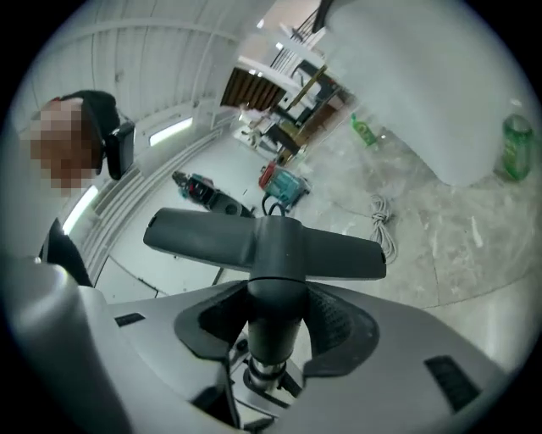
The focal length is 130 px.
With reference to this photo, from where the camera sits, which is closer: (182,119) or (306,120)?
(182,119)

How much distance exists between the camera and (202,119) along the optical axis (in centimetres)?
282.3

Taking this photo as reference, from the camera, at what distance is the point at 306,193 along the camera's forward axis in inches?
44.79

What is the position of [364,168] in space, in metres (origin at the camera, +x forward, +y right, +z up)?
(0.633, 0.525, 0.305)

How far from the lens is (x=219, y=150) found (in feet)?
12.457

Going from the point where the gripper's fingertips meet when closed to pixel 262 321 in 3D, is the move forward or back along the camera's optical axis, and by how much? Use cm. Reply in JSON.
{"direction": "back", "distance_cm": 2.3}

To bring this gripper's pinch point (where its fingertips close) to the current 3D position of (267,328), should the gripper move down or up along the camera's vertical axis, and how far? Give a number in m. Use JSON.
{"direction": "down", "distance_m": 0.031}

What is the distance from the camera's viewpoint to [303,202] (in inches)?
44.45

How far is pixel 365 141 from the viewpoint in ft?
2.200

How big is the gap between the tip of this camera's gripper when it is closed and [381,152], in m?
0.878

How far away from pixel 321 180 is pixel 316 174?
0.218m

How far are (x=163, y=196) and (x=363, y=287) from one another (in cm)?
386.7

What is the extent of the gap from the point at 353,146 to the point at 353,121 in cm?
28.4

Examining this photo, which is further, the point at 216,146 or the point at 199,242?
the point at 216,146

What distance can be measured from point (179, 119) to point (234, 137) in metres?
2.392

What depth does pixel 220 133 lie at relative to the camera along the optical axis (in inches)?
147.37

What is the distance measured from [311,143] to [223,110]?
3101 millimetres

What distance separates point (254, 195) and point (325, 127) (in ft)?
7.657

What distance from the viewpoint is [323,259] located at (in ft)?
0.342

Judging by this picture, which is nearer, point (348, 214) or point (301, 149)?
point (348, 214)

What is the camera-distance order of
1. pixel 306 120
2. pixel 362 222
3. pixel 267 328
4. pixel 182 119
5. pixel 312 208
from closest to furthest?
pixel 267 328 < pixel 362 222 < pixel 312 208 < pixel 182 119 < pixel 306 120

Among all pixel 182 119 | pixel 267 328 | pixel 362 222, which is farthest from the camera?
pixel 182 119

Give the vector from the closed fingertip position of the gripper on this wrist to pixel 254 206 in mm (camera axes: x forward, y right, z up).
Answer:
(3320, -543, 428)

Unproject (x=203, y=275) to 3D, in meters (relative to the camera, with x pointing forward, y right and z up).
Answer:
(2.593, -1.632, -1.274)

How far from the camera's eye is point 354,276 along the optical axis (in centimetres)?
10.2

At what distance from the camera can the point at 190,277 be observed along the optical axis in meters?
2.449

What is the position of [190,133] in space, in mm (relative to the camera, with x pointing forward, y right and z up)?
(2814, -2349, 2433)
